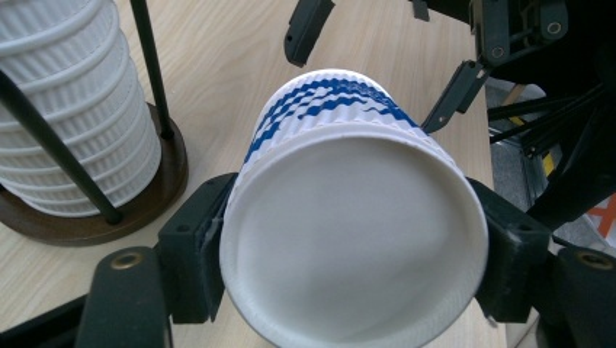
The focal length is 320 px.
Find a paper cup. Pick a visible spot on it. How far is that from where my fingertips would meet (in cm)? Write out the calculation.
Where the fingertips would meet: at (335, 195), depth ≈ 11.4 cm
Paper cup: at (353, 242), depth ≈ 7.3 cm
Ahead = object depth − fingertip depth = 7.3 − 11.4 = -4.1 cm
Right of the fingertips ≈ 0.1 cm
Down from the fingertips ≈ 0.8 cm
Straight-line distance = √(ahead² + right² + down²) = √((-4.1)² + 0.1² + 0.8²) = 4.2 cm
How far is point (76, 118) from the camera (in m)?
0.124
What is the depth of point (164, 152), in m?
0.206
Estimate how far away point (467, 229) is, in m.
0.070
